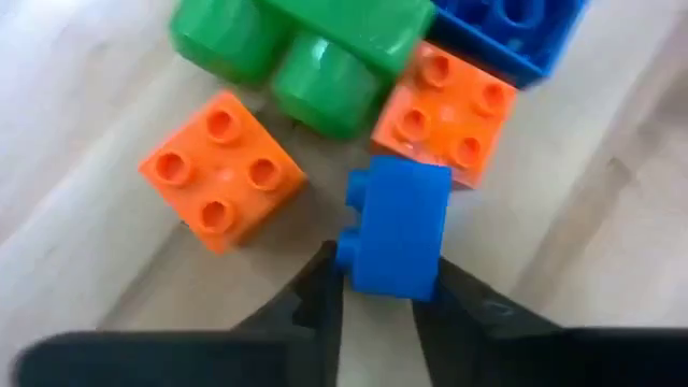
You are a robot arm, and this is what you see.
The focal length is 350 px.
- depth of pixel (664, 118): 11.9 cm.
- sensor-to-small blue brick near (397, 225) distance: 7.7 cm.
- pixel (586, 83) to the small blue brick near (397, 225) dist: 9.2 cm.
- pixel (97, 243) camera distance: 10.3 cm.
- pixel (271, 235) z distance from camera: 10.7 cm.
